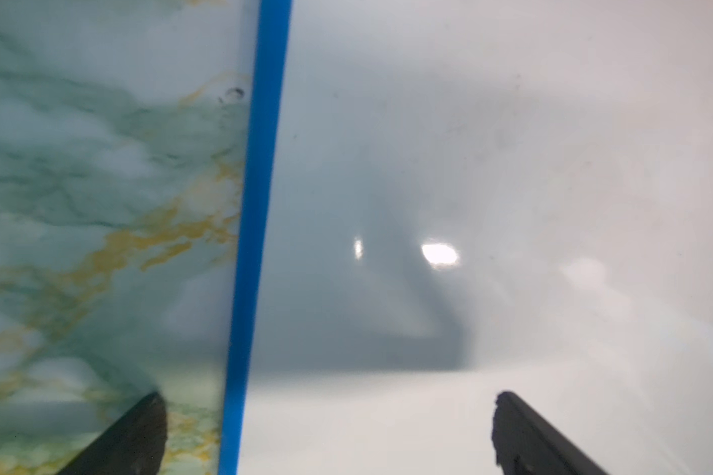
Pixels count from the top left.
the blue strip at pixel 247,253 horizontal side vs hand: left
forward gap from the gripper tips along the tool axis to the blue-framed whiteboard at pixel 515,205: 2 centimetres
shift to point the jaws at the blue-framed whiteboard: right by 5 centimetres / up by 5 centimetres
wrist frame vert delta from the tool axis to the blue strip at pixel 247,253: up by 4 centimetres
